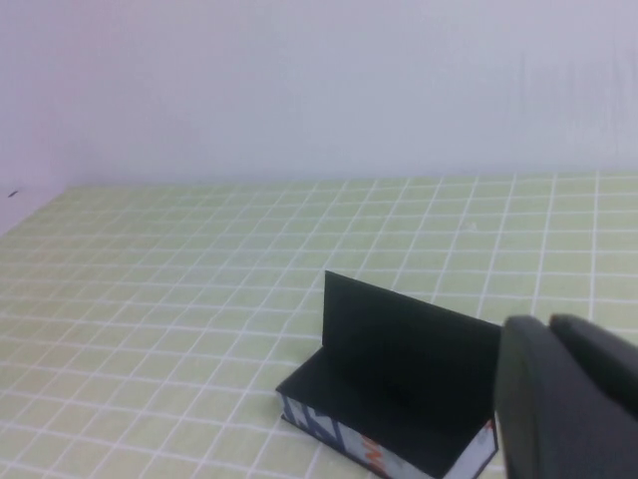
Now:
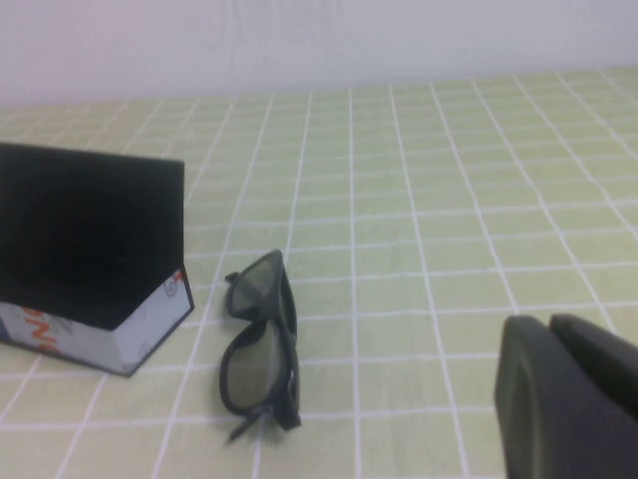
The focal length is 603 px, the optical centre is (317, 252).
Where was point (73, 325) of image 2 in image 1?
[404, 464]
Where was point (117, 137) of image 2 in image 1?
[404, 223]
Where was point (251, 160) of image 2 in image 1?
[537, 264]
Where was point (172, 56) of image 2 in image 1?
[458, 145]
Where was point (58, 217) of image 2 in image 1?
[386, 354]
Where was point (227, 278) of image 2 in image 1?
hidden
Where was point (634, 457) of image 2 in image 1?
on the gripper
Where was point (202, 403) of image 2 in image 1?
out of view
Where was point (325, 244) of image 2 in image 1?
hidden
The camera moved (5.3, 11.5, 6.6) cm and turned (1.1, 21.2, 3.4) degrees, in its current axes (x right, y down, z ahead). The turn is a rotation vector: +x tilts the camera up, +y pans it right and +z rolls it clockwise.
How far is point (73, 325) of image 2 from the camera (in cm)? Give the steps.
In image 1: (404, 464)
Lens distortion: small
Corrected for the turn = (404, 464) rotated by (-1.1, -21.2, -3.4) degrees = (191, 481)
Parallax in y = 481 − 325 = 156 px
Pixels from centre = 481 − 252 = 229 px
Depth = (focal length × move down − pixels from centre × move ahead) / parallax = (603 × 11.5 − 229 × 6.6) / 156 = (6934.5 − 1511.4) / 156 = 5423.1 / 156 = 34.8 cm
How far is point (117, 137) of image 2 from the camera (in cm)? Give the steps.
In image 1: (404, 223)
Lens distortion: small
Corrected for the turn = (404, 223) rotated by (-1.1, -21.2, -3.4) degrees = (176, 236)
Parallax in y = 236 − 137 = 99 px
Pixels from centre = 236 − 252 = -16 px
Depth = (focal length × move down − pixels from centre × move ahead) / parallax = (603 × 11.5 − (-16) × 6.6) / 99 = (6934.5 − (-105.6)) / 99 = 7040.1 / 99 = 71.1 cm
